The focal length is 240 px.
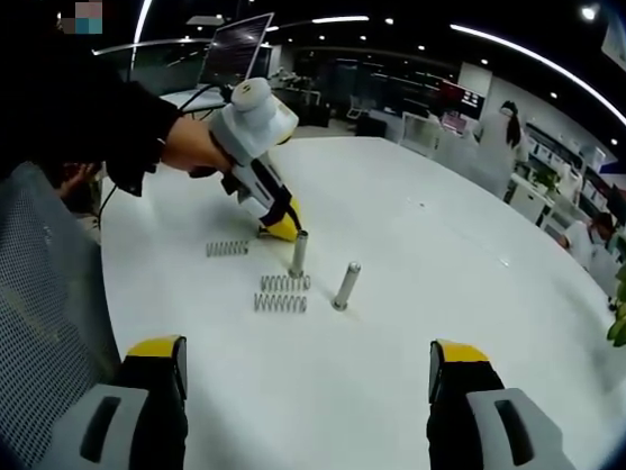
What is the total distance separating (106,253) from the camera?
23.1 cm

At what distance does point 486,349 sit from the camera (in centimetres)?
21.4

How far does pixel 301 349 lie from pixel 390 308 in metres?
0.115

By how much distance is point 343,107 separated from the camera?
4566mm

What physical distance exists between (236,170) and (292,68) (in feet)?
18.576

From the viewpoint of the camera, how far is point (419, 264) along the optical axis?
331mm

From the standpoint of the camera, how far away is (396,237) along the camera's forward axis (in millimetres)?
379

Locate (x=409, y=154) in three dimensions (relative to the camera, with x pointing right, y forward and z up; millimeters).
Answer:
(431, 957, 358)

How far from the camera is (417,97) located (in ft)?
12.578

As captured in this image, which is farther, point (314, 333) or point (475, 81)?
point (475, 81)

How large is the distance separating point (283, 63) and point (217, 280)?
5.831 m

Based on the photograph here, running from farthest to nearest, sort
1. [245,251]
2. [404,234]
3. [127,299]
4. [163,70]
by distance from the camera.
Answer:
[163,70]
[404,234]
[245,251]
[127,299]

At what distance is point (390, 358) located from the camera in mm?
202

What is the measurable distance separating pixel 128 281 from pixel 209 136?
0.189 m

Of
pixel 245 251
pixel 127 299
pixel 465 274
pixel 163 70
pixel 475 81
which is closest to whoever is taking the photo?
pixel 127 299

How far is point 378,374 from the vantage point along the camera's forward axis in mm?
186

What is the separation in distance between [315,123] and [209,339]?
505.0 centimetres

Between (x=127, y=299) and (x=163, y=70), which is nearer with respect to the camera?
(x=127, y=299)

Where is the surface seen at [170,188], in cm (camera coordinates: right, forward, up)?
(-27.2, 39.1, 9.1)

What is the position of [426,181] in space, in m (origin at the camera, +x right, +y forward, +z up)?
(0.358, 0.678, 0.169)

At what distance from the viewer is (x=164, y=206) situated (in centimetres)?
34.0

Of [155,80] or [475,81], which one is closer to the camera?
[475,81]

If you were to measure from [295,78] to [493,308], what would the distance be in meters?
5.292
